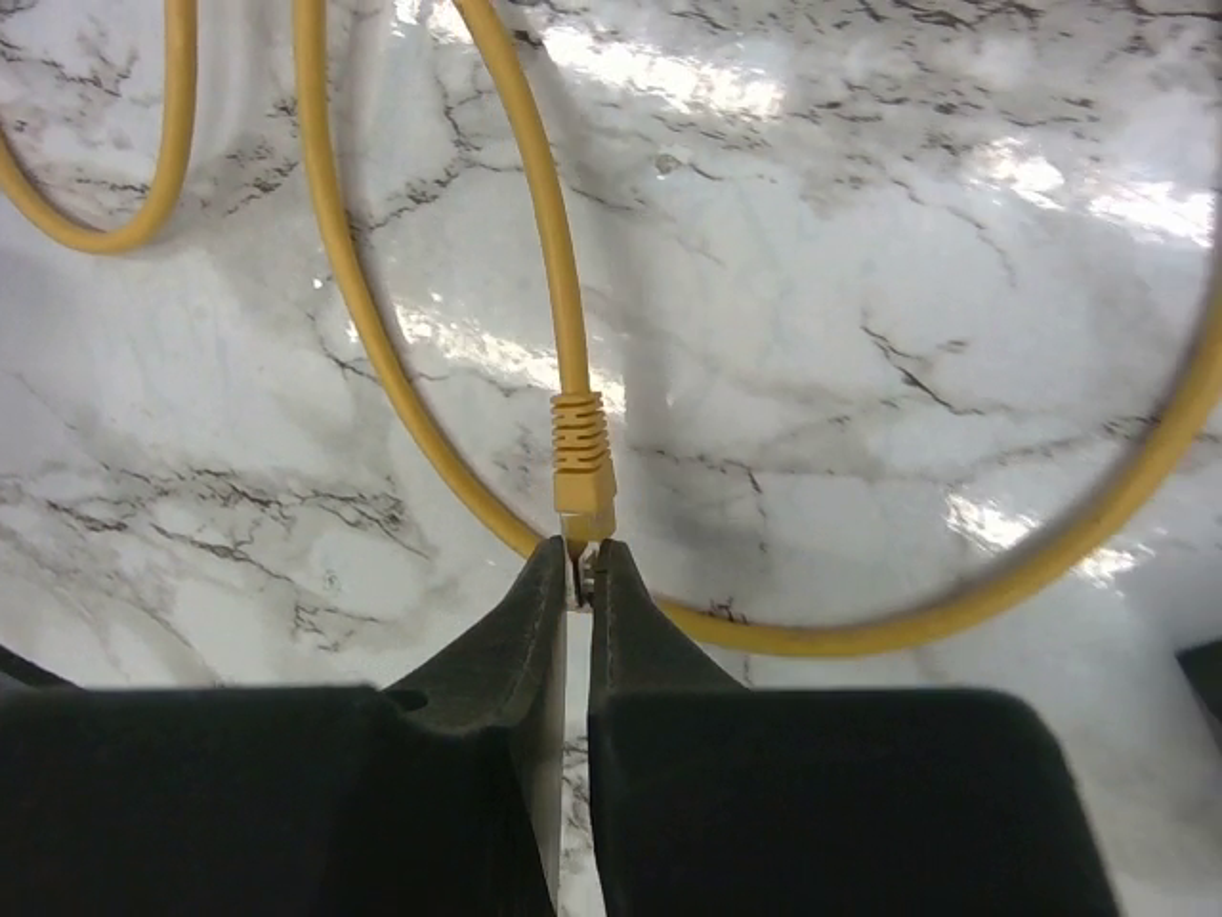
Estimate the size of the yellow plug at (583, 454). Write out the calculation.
Real size ~ 2.8 cm
Edges: (582, 393), (586, 541)
Size in pixels = sqrt((586 - 582)**2 + (541 - 393)**2) = 148 px
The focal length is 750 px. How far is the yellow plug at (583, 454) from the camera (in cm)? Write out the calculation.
Distance from the camera = focal length * real size / size in pixels = 750 * 2.8 / 148 = 14.2 cm
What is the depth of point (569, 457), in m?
0.143
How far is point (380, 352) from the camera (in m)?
0.174
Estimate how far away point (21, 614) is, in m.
0.247
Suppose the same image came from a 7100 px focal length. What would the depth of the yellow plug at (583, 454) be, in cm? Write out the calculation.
Distance from the camera = focal length * real size / size in pixels = 7100 * 2.8 / 148 = 134.3 cm
